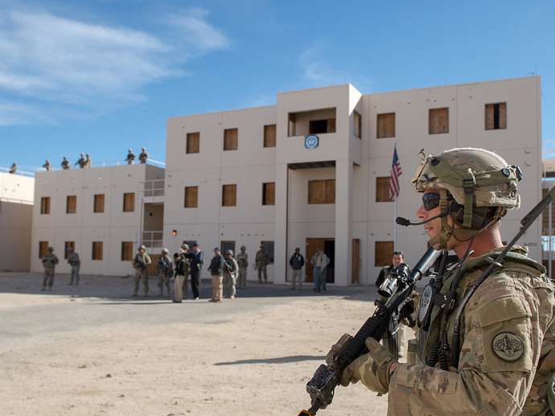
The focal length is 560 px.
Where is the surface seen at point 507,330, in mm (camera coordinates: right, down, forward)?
(700, 374, 1696)

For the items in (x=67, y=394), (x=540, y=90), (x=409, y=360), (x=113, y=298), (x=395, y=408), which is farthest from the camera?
(x=540, y=90)

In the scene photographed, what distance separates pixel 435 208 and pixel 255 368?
19.8 ft

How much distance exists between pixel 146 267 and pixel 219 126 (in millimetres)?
13294

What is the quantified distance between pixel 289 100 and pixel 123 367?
21534mm

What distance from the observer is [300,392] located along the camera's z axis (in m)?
6.36

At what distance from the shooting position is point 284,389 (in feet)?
21.4

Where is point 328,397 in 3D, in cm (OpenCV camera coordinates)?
(18, 68, 198)

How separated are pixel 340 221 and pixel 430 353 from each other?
79.1ft

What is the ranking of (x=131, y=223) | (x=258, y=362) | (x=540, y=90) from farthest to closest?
(x=131, y=223) → (x=540, y=90) → (x=258, y=362)

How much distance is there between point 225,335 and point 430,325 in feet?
29.8

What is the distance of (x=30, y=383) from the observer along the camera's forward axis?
6.69 m

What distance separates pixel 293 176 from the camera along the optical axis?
94.1 feet

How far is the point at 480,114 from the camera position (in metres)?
25.0

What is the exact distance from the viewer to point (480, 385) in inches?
65.2

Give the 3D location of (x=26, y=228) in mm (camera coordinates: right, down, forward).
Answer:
(-18701, 1562, 41388)

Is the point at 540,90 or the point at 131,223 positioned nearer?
the point at 540,90

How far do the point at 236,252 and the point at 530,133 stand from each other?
14.9m

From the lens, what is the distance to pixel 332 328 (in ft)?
39.5

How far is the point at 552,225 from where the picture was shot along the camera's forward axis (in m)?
26.7

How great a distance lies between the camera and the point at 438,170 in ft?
7.15

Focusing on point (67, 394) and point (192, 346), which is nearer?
point (67, 394)

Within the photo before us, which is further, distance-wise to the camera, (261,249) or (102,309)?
(261,249)
